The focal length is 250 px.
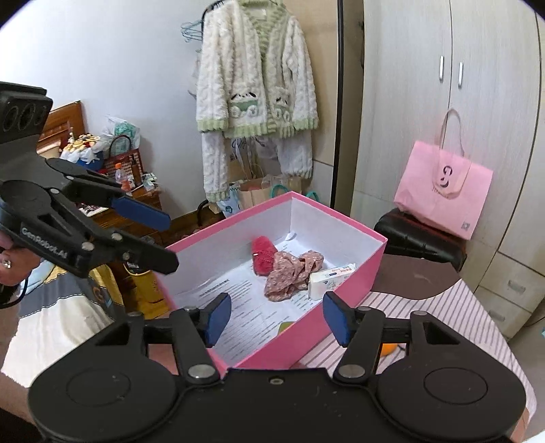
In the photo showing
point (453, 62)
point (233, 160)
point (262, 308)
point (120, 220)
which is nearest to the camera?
point (262, 308)

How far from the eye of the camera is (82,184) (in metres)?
0.162

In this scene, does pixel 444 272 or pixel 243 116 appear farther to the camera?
pixel 243 116

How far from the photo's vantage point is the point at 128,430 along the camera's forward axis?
32 millimetres

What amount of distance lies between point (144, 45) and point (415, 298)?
164.3 cm

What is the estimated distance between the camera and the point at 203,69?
791 millimetres

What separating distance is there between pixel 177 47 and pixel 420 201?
1490 mm

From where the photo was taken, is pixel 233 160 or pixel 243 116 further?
pixel 233 160

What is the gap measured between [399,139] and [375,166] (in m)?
0.165

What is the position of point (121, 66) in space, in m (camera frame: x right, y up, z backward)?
(-0.842, 0.953, -0.946)

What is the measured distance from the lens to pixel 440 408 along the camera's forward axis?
0.036 meters

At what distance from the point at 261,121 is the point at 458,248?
0.901 metres

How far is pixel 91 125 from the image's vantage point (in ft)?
3.320

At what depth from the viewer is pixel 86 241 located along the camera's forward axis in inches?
4.50

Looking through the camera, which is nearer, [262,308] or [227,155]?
[262,308]

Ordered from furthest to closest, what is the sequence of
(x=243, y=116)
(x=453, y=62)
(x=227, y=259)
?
1. (x=243, y=116)
2. (x=453, y=62)
3. (x=227, y=259)

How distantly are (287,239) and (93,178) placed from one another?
387 millimetres

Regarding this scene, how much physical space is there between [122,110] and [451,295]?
1.621m

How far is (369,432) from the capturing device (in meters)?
0.036

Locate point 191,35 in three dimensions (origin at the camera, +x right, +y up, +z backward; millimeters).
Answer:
(-443, 1075, -947)

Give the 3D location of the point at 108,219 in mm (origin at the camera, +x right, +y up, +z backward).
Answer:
(-783, 101, -999)

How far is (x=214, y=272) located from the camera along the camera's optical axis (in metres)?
0.421

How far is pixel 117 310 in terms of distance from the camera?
0.882 m
